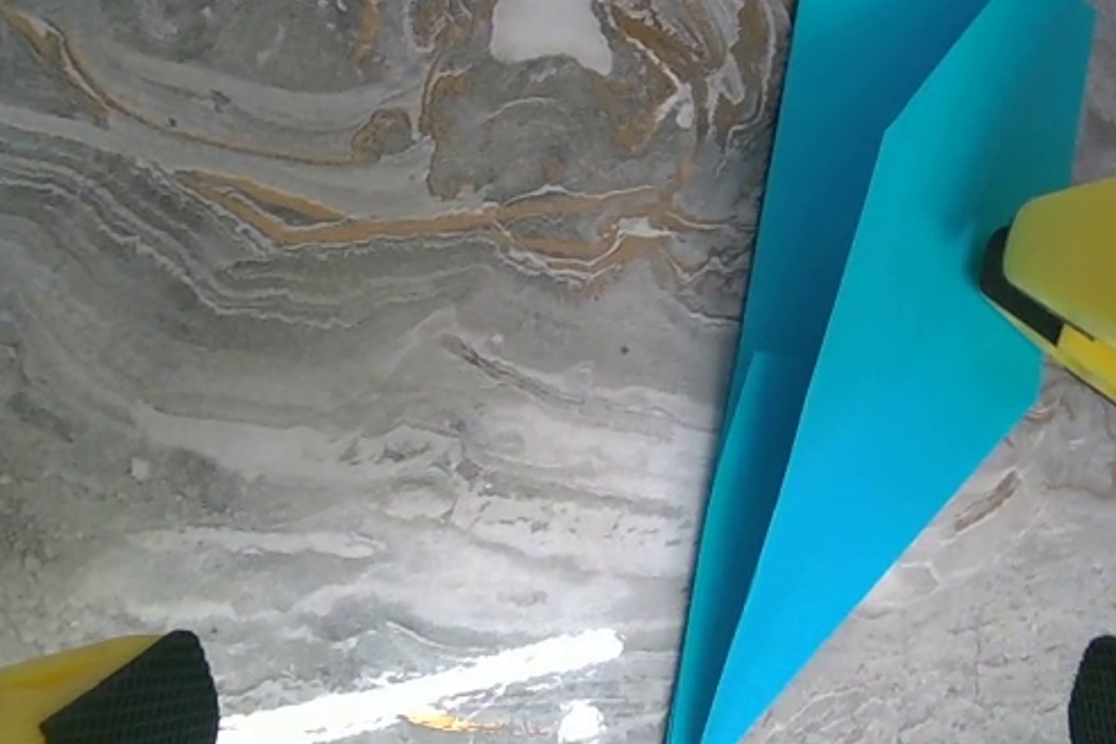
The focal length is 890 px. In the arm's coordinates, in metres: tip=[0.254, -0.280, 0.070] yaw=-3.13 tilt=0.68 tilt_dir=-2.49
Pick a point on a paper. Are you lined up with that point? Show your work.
Paper: pixel (860, 438)
Where the gripper would land if lowered straight down: (447, 554)
Gap right in the picture ≈ 0.082 m
Gap up in the picture ≈ 0.012 m
Picture right, in the arm's axes = (cos(yaw), sin(yaw)) = (cos(-3.13), sin(-3.13)) = (-1.000, -0.012)
Picture up, in the arm's axes = (-sin(yaw), cos(yaw)) = (0.012, -1.000)
Move = gap right * picture right + gap up * picture up = 0.082 * (-1.000, -0.012) + 0.012 * (0.012, -1.000) = (-0.082, -0.013) m
Goal = tip + move = (0.254, -0.280) + (-0.082, -0.013) = (0.172, -0.293) m
Distance to move = sqrt((-0.082)^2 + (-0.013)^2) = 0.083 m
Lined up (within 0.02 m)? 0.083 >= 0.02, so no
